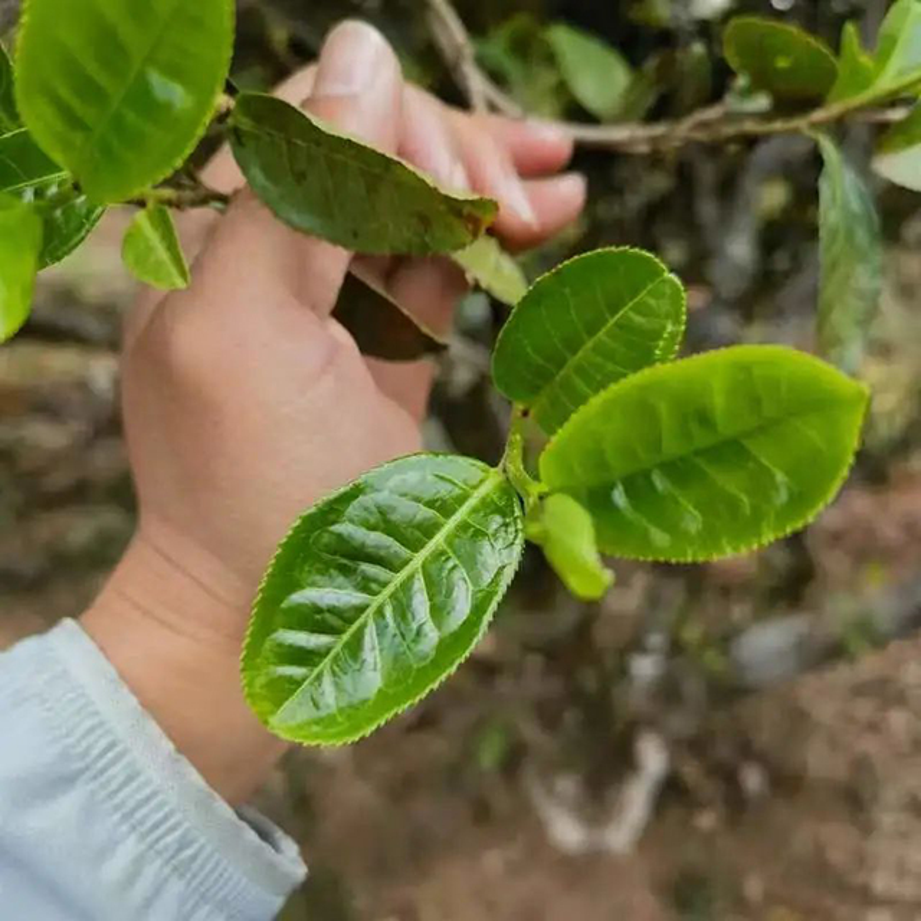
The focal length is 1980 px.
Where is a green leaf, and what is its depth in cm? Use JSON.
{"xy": [710, 452], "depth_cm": 39.4}
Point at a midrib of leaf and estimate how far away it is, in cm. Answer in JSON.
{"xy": [723, 441], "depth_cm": 39.1}
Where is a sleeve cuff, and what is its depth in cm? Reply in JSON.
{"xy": [161, 785], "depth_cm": 54.0}
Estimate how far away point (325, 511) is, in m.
0.410
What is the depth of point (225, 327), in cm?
51.6
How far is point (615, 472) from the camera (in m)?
0.408
